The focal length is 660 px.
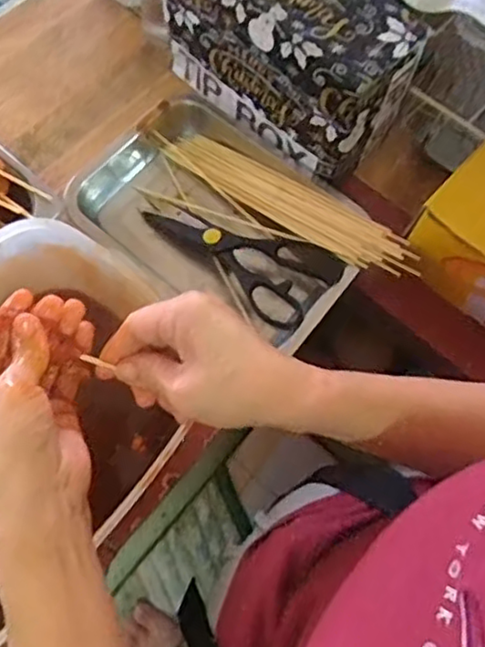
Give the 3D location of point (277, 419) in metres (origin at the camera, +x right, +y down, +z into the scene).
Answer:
(0.019, 0.051, 0.384)

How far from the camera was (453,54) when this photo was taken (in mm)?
556

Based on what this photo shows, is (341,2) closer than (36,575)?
No

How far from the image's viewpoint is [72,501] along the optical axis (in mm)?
371

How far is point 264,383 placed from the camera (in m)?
0.381

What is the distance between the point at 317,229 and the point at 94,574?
1.137ft

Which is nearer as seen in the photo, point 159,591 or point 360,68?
point 360,68

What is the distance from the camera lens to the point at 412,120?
0.671 m

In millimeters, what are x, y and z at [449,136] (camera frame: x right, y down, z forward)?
(219, -197, 674)

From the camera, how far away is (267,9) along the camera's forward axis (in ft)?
1.685

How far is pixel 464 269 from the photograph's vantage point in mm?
570

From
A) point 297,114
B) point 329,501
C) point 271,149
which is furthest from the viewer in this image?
point 271,149

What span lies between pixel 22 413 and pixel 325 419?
0.167 m

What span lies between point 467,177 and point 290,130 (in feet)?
0.535

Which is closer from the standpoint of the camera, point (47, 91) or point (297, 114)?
point (297, 114)

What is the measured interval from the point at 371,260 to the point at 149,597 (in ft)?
2.978

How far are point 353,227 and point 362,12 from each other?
0.621 ft

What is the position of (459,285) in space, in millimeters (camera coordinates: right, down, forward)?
(193, -36, 593)

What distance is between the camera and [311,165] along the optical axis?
24.34 inches

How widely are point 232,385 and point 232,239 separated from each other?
0.248m

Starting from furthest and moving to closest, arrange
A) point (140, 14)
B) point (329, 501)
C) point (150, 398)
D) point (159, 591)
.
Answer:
1. point (159, 591)
2. point (140, 14)
3. point (329, 501)
4. point (150, 398)

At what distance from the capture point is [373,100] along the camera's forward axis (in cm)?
52.7

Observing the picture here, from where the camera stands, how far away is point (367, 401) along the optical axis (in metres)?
0.394
